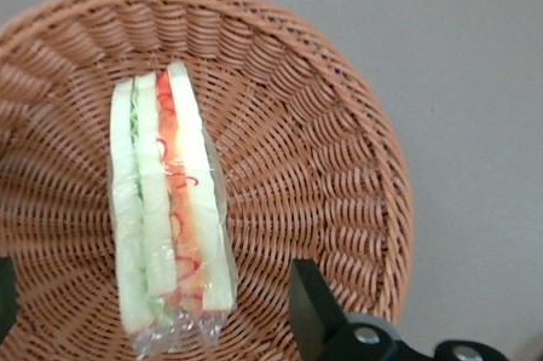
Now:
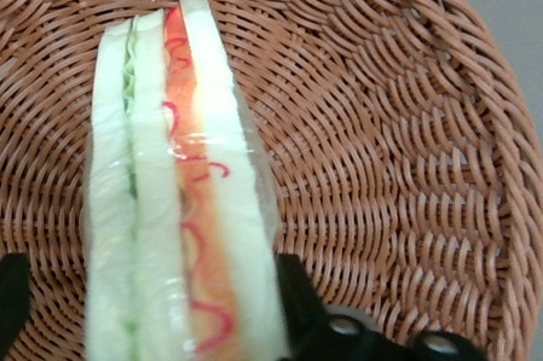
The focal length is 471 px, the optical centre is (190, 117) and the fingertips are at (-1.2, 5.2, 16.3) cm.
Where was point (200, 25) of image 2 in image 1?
[180, 86]
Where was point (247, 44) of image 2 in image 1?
[214, 94]
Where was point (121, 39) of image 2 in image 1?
[127, 93]
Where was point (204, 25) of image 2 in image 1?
[183, 86]
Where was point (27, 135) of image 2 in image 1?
[59, 158]
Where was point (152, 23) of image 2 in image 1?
[148, 83]
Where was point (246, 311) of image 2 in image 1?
[206, 259]
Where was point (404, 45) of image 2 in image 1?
[319, 97]
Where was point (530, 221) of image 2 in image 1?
[400, 216]
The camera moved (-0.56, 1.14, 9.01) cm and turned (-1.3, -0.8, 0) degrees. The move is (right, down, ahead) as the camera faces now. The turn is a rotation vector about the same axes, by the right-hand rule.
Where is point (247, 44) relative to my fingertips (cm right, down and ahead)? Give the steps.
Same point in image 1: (214, 94)
Lens distortion: small
With the camera's turn undone = (214, 94) rotated by (1.3, 0.8, 0) degrees = (221, 83)
Parallax in y = 83 - 44 = 39 px
Pixels from centre = 83 - 117 = -34 px
Depth = (focal length × move down - pixels from centre × move ahead) / parallax = (471 × 1.14 - (-34) × 9.01) / 39 = (536.94 - (-306.34)) / 39 = 843.28 / 39 = 21.6 cm
Right of the camera = (x - centre x) × depth / focal length = (247 - 190) × 21.6 / 471 = 2.6 cm
Down from the camera = (y - centre y) × depth / focal length = (44 - 117) × 21.6 / 471 = -3.3 cm
Offset = (right, down, depth) - fingertips = (2.6, -3.3, 21.6) - (-1.2, 5.2, 16.3) = (3.8, -8.5, 5.3) cm
Would the fingertips close on that exact spot? no
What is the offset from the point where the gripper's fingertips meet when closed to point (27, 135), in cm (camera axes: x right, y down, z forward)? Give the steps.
Same point in image 1: (59, 158)
Lens distortion: small
With the camera's turn undone = (59, 158) rotated by (1.3, 0.8, 0) degrees = (66, 147)
Parallax in x = 66 - 27 = 39 px
Pixels from centre = 66 - 190 = -124 px
Depth = (focal length × move right - pixels from centre × move ahead) / parallax = (471 × (-0.56) - (-124) × 9.01) / 39 = (-263.76 - (-1117.24)) / 39 = 853.48 / 39 = 21.9 cm
Right of the camera = (x - centre x) × depth / focal length = (27 - 190) × 21.9 / 471 = -7.6 cm
Down from the camera = (y - centre y) × depth / focal length = (135 - 117) × 21.9 / 471 = 0.8 cm
Offset = (right, down, depth) - fingertips = (-7.6, 0.8, 21.9) - (-1.2, 5.2, 16.3) = (-6.4, -4.4, 5.6) cm
Would the fingertips close on that exact spot? no
